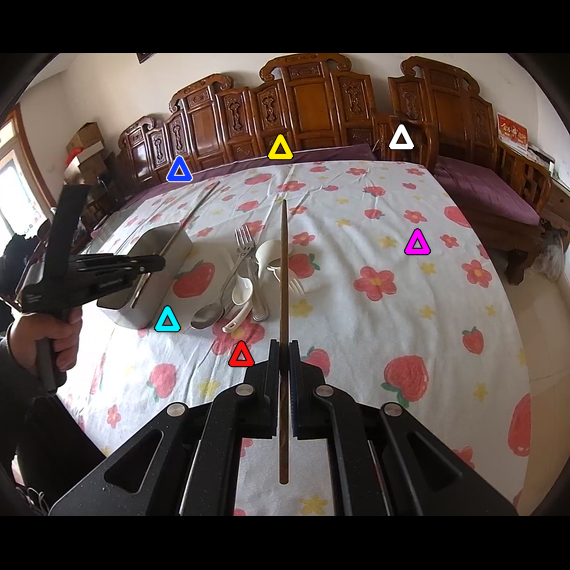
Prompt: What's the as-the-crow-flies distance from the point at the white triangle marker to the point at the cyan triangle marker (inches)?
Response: 30.6 in.

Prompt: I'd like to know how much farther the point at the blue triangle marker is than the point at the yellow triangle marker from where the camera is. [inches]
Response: 8.5 in.

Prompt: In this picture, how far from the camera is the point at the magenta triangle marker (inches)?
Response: 11.4 in.

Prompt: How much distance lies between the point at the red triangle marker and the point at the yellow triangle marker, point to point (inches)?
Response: 49.5 in.

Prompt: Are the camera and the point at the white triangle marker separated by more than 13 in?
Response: Yes.

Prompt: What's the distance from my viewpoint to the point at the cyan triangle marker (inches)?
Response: 11.6 in.

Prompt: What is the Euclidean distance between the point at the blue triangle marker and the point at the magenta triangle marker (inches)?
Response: 64.6 in.

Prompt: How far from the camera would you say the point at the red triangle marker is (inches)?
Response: 9.3 in.

